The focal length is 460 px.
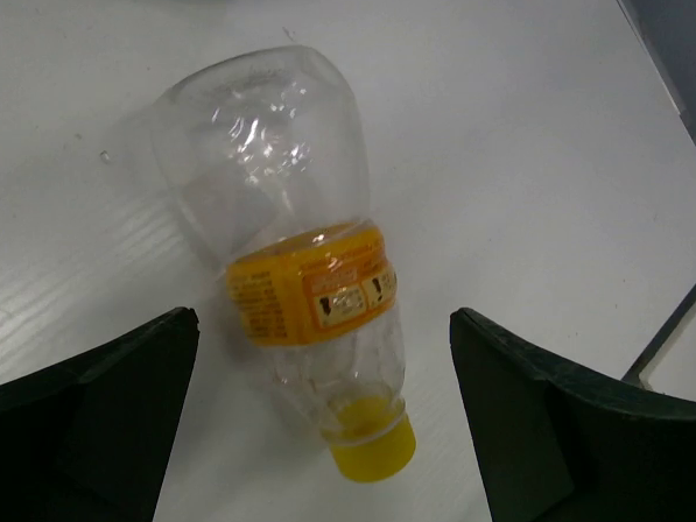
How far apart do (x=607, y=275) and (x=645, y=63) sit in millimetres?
133

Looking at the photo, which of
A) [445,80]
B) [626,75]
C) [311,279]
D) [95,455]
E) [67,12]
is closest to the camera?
[95,455]

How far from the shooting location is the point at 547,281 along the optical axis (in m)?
0.23

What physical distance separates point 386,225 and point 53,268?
128 mm

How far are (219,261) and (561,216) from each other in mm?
176

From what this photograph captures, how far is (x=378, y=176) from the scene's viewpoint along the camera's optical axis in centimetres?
20.1

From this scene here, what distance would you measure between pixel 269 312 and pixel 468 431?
0.12m

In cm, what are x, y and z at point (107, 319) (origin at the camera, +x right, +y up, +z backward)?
(-8.4, -2.1, -15.7)

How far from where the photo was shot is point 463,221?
217mm

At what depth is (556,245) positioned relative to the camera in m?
0.24

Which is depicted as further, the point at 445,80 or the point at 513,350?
the point at 445,80

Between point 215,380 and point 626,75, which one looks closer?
point 215,380

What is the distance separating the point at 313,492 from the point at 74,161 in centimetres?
15.4

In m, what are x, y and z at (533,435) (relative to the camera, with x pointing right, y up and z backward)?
(0.036, -0.033, -0.087)

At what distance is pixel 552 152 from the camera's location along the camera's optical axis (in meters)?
0.24

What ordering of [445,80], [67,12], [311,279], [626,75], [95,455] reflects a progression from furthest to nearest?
[626,75], [445,80], [67,12], [311,279], [95,455]

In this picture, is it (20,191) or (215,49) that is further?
(215,49)

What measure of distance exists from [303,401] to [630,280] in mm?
206

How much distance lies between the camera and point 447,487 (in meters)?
0.20

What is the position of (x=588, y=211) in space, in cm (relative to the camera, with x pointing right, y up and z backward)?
(13.0, 2.7, -24.8)

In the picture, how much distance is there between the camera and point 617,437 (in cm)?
6.1

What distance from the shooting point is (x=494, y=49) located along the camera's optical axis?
0.23 metres

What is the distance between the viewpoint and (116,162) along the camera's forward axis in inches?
6.37
